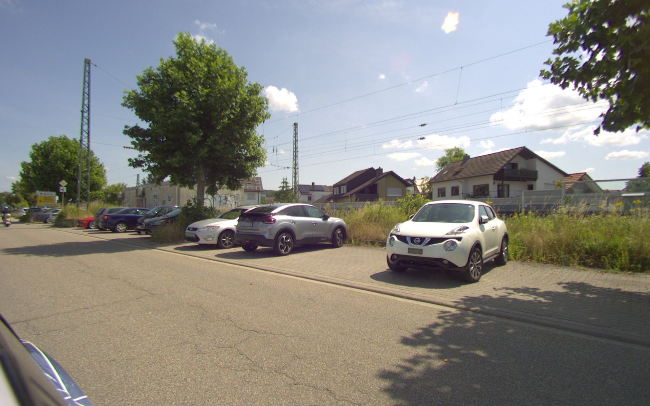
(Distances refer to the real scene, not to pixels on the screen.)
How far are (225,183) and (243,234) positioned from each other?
5.92 metres

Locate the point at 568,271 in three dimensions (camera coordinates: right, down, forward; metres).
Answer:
(5.52, 1.51, 7.51)

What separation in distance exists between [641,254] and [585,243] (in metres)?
1.04

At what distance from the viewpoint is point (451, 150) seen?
6135 cm

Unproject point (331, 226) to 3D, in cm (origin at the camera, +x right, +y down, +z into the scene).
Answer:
(40, 81, 1166)

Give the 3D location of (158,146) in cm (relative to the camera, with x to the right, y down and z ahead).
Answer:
(-669, -224, 1401)

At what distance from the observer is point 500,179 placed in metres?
41.5

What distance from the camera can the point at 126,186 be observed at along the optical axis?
4247 cm

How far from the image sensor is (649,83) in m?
4.88

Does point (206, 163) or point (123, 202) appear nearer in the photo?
point (206, 163)

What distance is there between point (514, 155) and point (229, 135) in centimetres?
3933

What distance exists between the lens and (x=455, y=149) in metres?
59.9

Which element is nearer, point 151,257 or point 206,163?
point 151,257

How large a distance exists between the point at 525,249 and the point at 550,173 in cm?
4192

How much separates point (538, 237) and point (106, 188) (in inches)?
1761

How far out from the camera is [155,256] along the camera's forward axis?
34.0ft

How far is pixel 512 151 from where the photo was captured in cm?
4346

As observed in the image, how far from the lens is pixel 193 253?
10844mm

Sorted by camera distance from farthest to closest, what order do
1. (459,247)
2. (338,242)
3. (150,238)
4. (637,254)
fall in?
(150,238) > (338,242) > (637,254) > (459,247)

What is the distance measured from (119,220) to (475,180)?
4192cm

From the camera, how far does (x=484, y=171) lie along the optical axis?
43.2 m

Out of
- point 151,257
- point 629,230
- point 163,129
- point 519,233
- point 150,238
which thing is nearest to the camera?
point 629,230
